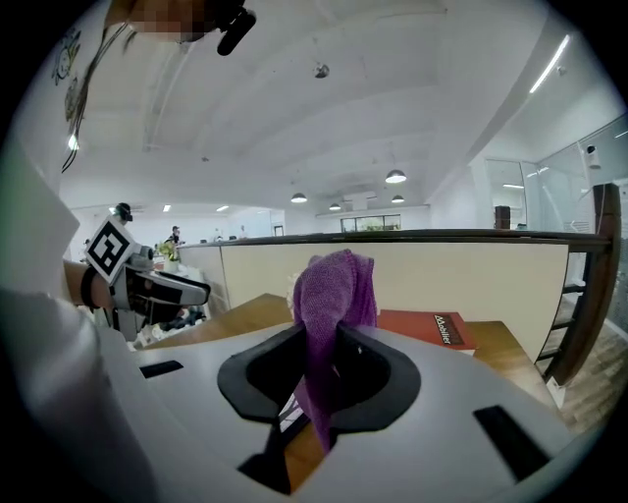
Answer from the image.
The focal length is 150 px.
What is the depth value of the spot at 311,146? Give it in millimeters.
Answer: 3661 mm
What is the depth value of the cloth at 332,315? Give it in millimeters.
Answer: 96 mm
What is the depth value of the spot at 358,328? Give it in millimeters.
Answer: 90 mm
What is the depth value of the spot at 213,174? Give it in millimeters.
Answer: 3593 mm
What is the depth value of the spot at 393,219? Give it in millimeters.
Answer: 5495 mm
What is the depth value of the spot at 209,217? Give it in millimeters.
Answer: 5228 mm
